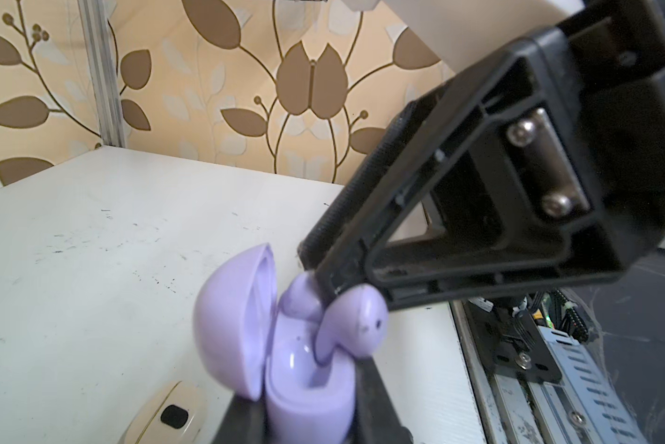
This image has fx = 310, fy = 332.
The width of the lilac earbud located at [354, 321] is 0.018m.
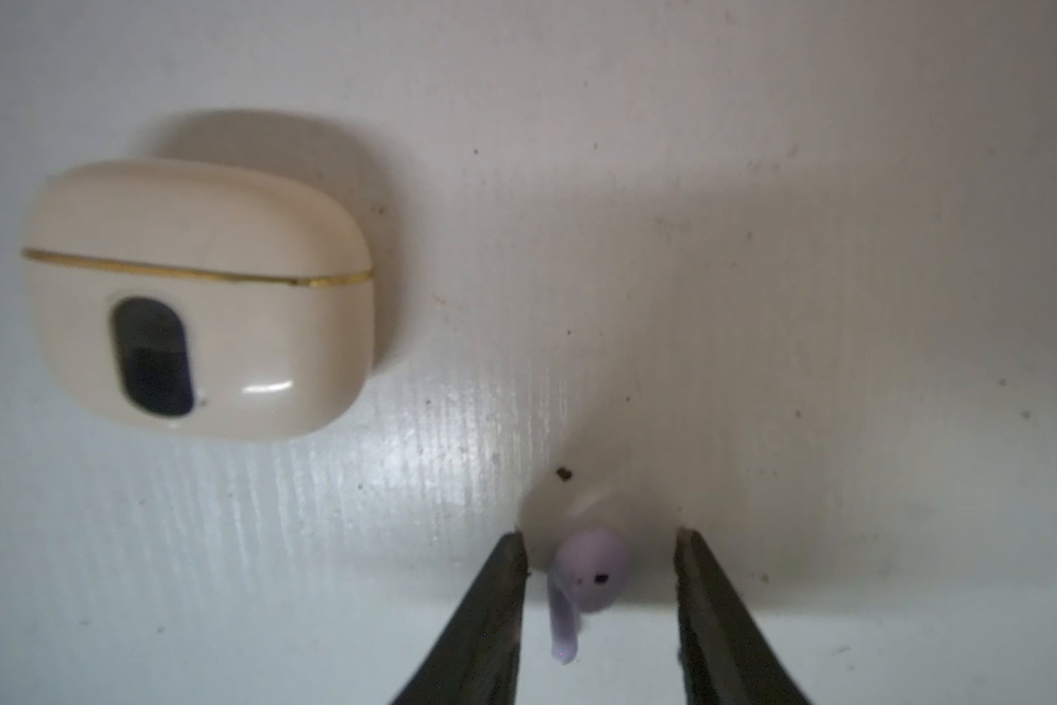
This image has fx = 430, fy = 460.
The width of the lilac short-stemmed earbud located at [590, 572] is 0.014m.
